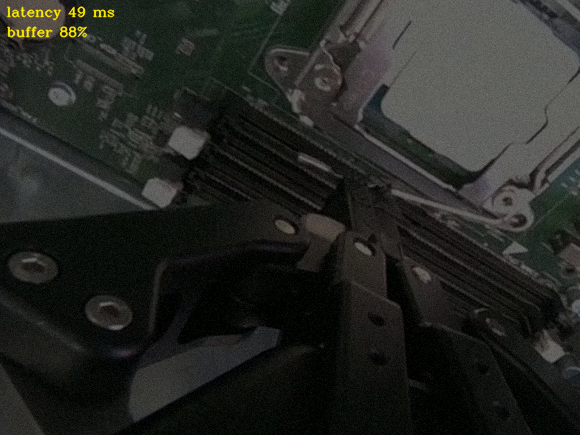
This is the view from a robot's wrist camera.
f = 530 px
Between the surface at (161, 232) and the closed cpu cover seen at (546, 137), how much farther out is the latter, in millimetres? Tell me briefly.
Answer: Close to 59 mm.
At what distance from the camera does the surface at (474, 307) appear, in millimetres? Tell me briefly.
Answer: Looks like 196 mm.
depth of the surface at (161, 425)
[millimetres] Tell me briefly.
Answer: Close to 64 mm.
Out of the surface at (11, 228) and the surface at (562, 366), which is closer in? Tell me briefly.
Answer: The surface at (11, 228) sits closer.
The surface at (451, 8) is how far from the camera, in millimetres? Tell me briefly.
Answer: 133 mm.
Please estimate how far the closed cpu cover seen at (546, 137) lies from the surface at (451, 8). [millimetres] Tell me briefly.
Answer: That's roughly 48 mm.
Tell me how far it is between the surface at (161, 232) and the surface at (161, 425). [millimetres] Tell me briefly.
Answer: Best guess: 36 mm.
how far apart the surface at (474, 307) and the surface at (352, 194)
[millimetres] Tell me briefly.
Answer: Somewhere around 84 mm.
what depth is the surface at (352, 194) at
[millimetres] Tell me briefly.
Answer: 145 mm from the camera.
